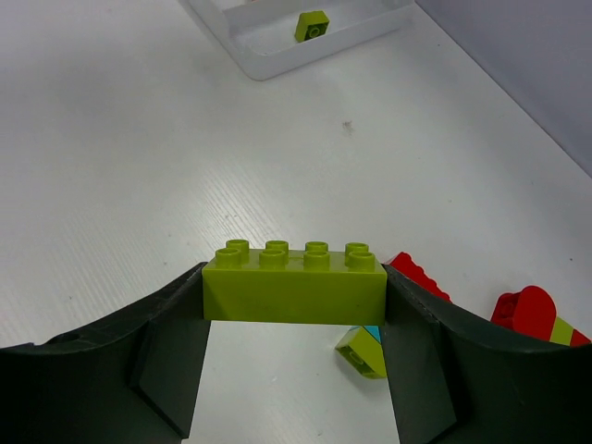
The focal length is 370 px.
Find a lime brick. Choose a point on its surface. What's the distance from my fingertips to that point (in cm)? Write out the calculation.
Where the fingertips would meet: at (292, 271), depth ≈ 14.9 cm
Lime brick: at (312, 25), depth ≈ 43.0 cm
Forward = object depth − fingertip depth = 43.0 − 14.9 = 28.1 cm
Right of the fingertips ≈ 2.3 cm
Down from the fingertips ≈ -25.2 cm
Straight-line distance = √(forward² + right² + down²) = √(28.1² + 2.3² + (-25.2)²) = 37.8 cm
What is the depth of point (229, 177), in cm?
35.1
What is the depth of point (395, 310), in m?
0.112
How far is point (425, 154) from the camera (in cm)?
42.1
